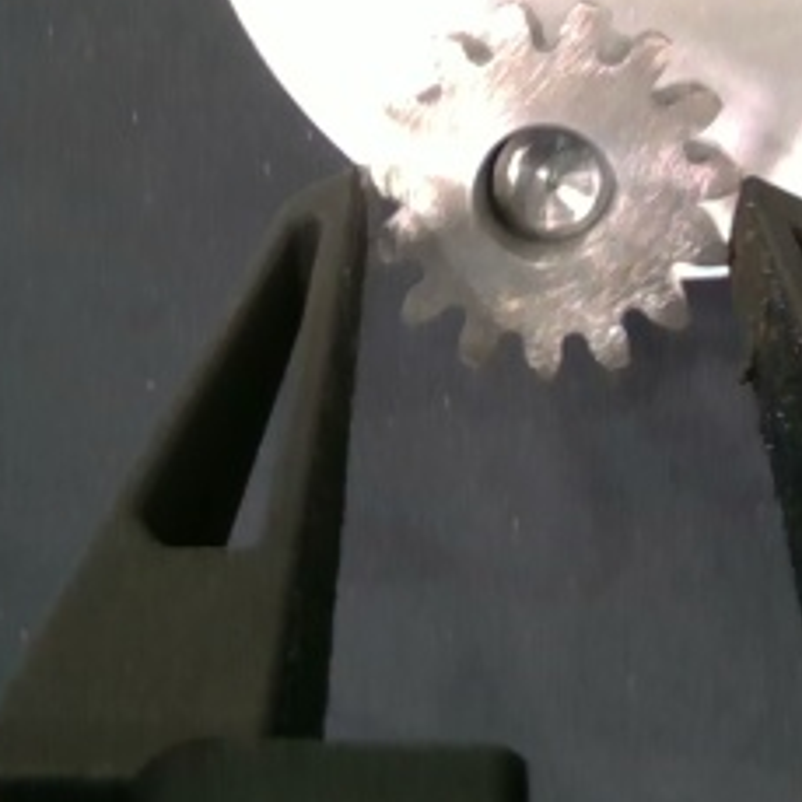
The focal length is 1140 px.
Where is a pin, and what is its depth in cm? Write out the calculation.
Position in the image: (551, 173)
Edges: (485, 185), (614, 185)
Size in pixels = 614 − 485 = 129 px
Actual size ≈ 1.4 cm
Distance = focal length × actual size ÷ size in pixels = 1140 × 1.4 ÷ 129 = 12.4 cm
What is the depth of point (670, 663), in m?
0.187
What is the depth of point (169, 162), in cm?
17.2
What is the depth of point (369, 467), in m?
0.182
